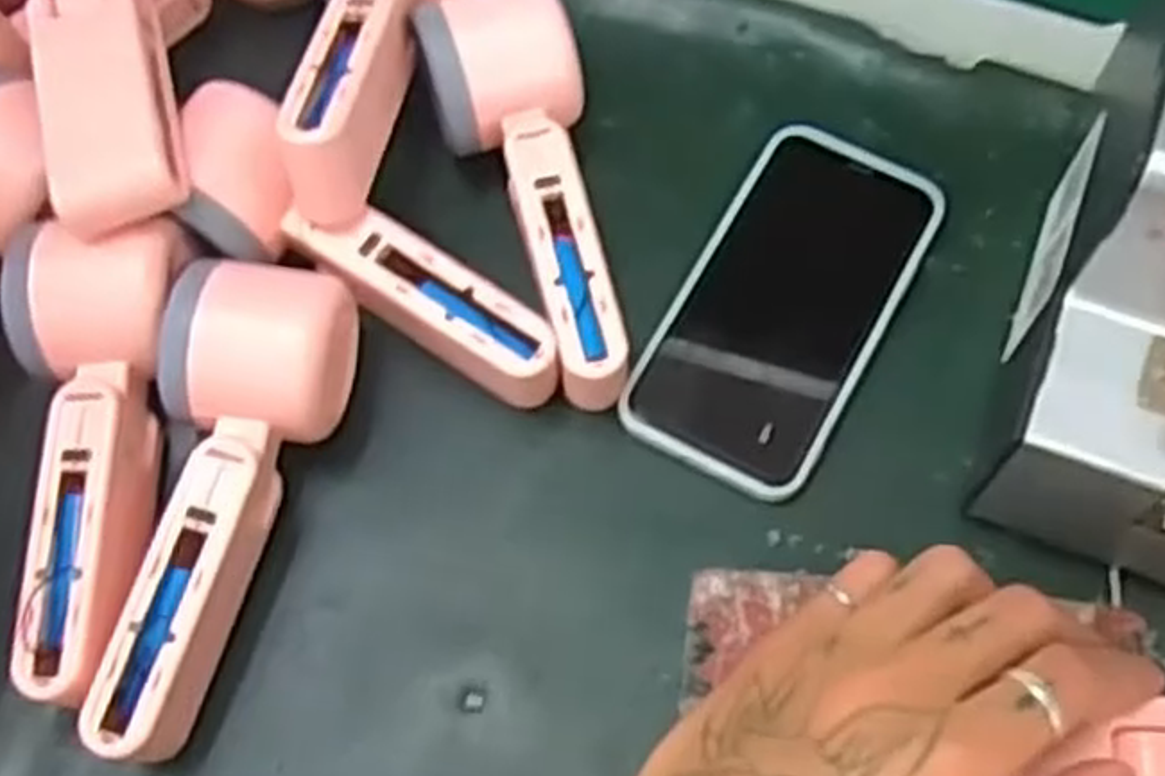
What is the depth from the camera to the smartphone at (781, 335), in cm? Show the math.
Edge pixels: (864, 149), (694, 468)
Real size across the line of sight ≈ 13.7 cm
Size in the image = √((864 − 694)² + (468 − 149)²) = 361 px
Focal length ≈ 1260 px
Distance = focal length × real size / size in the image = 1260 × 13.7 / 361 = 47.8 cm
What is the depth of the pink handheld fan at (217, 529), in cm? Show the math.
Edge pixels: (275, 266), (169, 760)
Real size across the line of sight ≈ 16.6 cm
Size in the image = √((275 − 169)² + (760 − 266)²) = 505 px
Distance = focal length × real size / size in the image = 1260 × 16.6 / 505 = 41.4 cm
